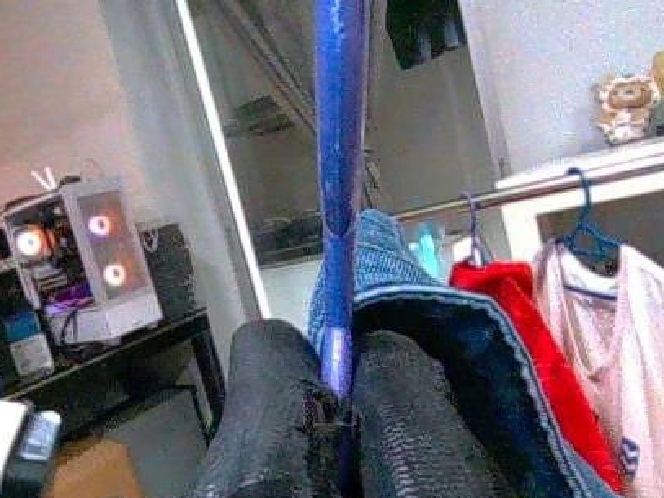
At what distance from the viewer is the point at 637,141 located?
1.379m

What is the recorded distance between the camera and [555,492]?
0.350 feet

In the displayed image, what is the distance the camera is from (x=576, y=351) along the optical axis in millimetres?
837

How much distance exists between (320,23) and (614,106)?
144.0 cm

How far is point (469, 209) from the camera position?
2.893 feet

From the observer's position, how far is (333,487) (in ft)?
0.204

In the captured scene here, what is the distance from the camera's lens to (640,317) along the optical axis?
2.463 feet

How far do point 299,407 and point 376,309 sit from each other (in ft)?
0.121

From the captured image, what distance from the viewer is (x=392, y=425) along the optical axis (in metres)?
0.071

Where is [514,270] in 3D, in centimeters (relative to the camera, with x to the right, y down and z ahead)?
(21.7, 2.6, 80.8)

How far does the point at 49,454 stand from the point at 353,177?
18.1 centimetres

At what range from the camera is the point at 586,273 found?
2.721ft

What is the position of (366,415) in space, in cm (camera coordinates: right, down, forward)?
(0.4, 1.9, 7.6)

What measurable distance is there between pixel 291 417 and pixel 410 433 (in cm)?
1.3

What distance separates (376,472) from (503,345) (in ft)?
0.154

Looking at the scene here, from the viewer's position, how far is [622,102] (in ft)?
4.510

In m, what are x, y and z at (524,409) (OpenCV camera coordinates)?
(0.031, 0.026, 0.108)

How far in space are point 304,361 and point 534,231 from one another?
3.967 ft
